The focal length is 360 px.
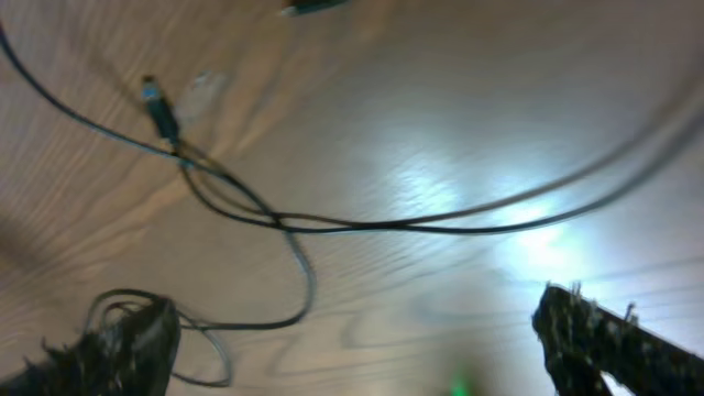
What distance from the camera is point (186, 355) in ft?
1.563

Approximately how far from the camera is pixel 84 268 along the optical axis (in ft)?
1.369

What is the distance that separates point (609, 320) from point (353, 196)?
0.633 feet

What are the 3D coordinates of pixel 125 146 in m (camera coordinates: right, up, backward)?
(-0.182, 0.040, -0.289)

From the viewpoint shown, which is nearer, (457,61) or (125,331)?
(125,331)

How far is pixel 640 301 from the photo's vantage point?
9.78 inches

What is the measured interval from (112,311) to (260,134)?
37.7 centimetres

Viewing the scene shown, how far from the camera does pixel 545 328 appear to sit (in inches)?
3.57

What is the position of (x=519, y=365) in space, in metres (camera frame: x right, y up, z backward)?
(0.154, -0.152, -0.319)

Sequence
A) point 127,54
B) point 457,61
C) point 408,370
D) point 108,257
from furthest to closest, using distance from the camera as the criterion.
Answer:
1. point 108,257
2. point 408,370
3. point 127,54
4. point 457,61

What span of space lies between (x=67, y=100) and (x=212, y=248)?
16.5cm

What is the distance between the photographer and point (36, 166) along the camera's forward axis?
1.092 ft

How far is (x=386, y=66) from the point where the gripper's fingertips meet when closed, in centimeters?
15.5

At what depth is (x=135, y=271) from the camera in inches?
15.35

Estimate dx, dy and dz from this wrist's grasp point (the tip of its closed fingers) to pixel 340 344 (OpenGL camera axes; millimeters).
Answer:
(-8, -119, -275)

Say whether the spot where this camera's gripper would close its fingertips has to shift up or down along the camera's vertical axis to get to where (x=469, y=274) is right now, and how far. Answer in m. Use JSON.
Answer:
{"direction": "down", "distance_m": 0.025}

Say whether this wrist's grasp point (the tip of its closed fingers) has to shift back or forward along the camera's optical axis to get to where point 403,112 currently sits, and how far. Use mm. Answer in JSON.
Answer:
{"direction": "forward", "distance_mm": 121}

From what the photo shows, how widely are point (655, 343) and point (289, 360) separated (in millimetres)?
404

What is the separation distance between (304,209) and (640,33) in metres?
0.223

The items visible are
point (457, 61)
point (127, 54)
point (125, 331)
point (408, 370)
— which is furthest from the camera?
point (408, 370)

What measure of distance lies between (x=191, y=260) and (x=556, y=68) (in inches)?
13.34

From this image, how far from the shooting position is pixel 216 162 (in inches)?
10.80

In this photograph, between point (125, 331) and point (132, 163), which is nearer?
point (125, 331)

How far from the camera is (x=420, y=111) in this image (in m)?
0.212

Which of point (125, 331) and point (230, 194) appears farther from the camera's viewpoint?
point (230, 194)

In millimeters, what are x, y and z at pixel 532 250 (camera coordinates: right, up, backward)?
(128, -37, -247)

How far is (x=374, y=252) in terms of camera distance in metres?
0.285
